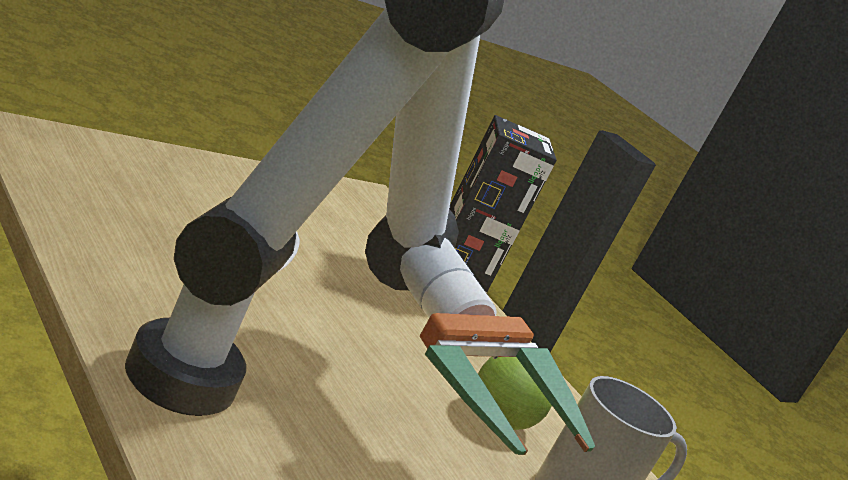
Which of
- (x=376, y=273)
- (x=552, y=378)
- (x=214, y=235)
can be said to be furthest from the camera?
(x=376, y=273)

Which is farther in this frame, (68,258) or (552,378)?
(68,258)

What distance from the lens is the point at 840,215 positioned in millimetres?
3335

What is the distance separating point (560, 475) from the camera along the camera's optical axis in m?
0.966

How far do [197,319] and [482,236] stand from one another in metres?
0.443

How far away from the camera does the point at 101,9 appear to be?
12.873 feet

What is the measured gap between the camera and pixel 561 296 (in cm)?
240.5

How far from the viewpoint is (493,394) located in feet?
3.373

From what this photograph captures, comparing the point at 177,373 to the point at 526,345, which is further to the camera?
the point at 526,345

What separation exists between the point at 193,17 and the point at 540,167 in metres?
3.412

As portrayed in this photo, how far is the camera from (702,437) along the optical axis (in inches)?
115.52

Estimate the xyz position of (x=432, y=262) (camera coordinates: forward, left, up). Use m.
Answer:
(0.949, -0.007, -0.019)

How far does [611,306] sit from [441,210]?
2.656m

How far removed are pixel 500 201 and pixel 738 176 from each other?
261.9 cm

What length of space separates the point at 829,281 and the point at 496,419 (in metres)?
2.762

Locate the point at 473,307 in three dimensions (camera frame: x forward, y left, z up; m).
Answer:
(0.916, -0.041, -0.056)

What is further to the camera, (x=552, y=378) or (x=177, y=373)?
(x=552, y=378)

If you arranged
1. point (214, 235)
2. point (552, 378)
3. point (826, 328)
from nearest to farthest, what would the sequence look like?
point (214, 235)
point (552, 378)
point (826, 328)

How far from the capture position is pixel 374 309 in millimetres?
1165

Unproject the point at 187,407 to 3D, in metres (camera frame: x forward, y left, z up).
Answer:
(0.850, 0.181, -0.128)

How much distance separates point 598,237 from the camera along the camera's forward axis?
235.6cm

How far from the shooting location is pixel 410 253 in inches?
37.98

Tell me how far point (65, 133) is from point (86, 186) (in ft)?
0.396
